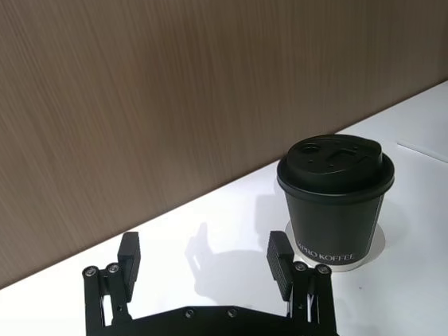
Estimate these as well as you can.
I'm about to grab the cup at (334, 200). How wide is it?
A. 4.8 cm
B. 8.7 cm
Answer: B
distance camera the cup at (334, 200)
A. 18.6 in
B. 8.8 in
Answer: B
